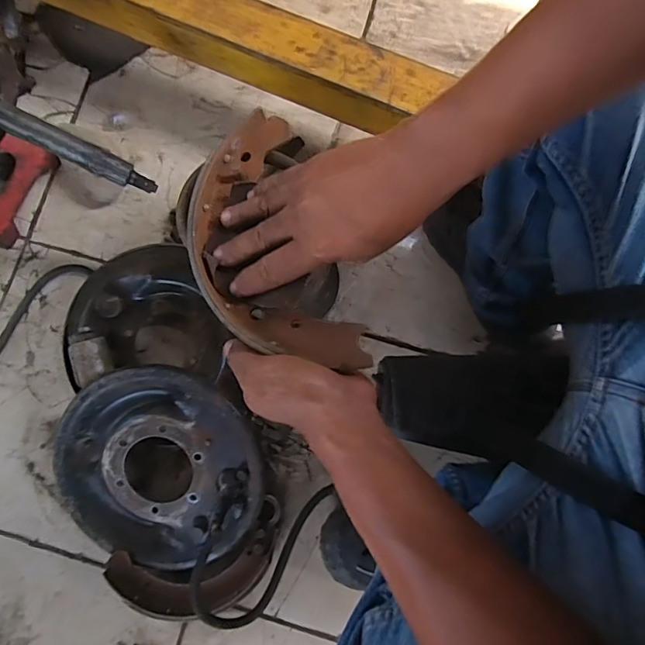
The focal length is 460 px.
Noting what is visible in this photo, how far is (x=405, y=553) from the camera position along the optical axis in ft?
0.830

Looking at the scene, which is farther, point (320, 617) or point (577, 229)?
point (320, 617)

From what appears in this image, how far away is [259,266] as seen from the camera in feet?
1.041

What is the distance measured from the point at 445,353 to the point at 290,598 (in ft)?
1.317

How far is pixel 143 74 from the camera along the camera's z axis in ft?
2.417

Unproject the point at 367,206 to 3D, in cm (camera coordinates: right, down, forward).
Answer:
(2.8, -7.1, 28.4)

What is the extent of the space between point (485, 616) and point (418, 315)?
490 millimetres

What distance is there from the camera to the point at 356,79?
1.832ft

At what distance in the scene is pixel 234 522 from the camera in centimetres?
60.2

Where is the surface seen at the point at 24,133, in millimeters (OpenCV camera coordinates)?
(-289, -183, 450)

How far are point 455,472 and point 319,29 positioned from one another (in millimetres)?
558

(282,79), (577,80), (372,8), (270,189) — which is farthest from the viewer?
(372,8)

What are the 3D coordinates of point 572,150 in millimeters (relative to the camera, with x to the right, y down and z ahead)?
(185, -127, 343)

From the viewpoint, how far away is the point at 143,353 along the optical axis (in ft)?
2.216

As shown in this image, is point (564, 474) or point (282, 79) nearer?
point (564, 474)

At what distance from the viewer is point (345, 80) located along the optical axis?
55.8 centimetres

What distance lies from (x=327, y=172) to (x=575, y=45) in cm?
14.9

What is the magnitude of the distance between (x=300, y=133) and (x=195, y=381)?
1.407ft

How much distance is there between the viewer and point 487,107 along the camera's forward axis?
26.4 cm

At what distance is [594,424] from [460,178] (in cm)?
22.5

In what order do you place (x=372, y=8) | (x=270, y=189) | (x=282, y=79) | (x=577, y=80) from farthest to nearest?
1. (x=372, y=8)
2. (x=282, y=79)
3. (x=270, y=189)
4. (x=577, y=80)

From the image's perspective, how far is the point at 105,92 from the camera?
29.02 inches

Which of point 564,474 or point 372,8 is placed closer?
point 564,474
